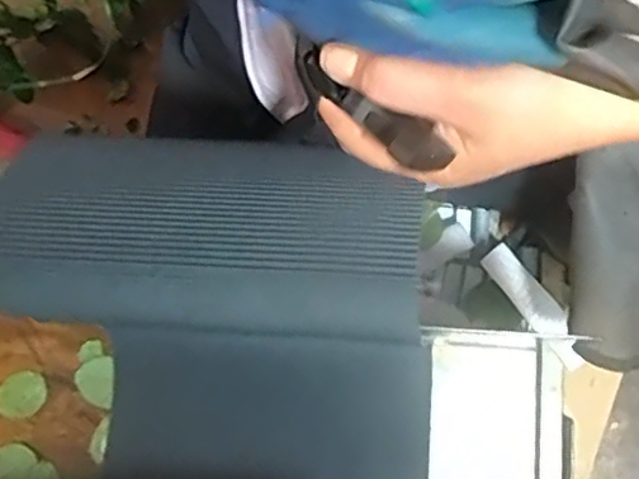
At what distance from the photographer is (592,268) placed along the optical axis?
39.1 cm

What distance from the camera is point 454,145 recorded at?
31.5cm

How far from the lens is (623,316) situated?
0.396 metres

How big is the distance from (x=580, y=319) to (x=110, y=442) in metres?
0.316

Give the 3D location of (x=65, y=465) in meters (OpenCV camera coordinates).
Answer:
(-0.162, 0.143, 0.525)

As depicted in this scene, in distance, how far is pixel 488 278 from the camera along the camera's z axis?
514 millimetres

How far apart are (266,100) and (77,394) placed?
23.6cm

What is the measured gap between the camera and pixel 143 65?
1380 mm

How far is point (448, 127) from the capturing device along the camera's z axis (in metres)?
0.313

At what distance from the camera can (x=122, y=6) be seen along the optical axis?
4.593 feet

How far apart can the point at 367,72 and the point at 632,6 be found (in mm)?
108

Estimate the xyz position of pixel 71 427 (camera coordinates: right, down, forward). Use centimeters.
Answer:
(-16.1, 12.1, 53.0)

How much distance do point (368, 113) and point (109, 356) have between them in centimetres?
30.6

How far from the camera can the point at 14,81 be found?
1.398 meters

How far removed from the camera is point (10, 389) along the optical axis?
53.7cm

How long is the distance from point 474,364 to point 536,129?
233 mm

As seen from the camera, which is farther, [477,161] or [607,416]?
[607,416]

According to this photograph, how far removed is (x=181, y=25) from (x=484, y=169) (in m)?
0.362

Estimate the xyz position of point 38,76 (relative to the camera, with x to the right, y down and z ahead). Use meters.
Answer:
(-0.516, -0.308, 1.406)
